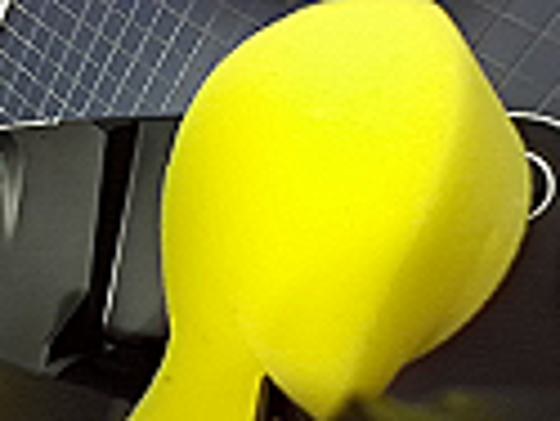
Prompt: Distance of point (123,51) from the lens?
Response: 0.681 m.

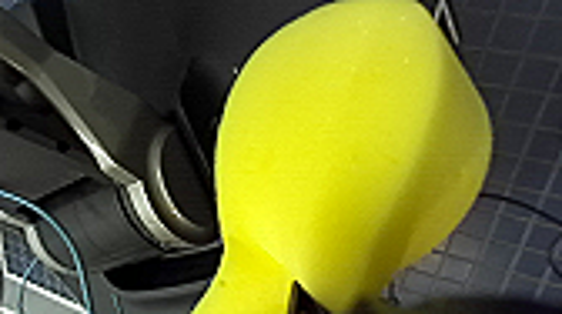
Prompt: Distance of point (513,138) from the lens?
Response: 0.486 m.

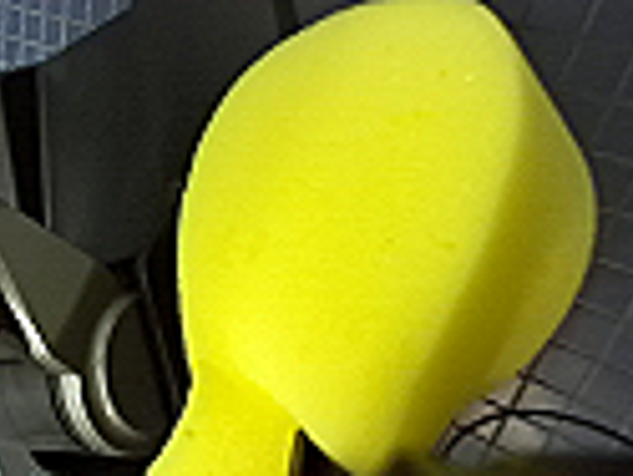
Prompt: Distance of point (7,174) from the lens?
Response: 0.432 m.

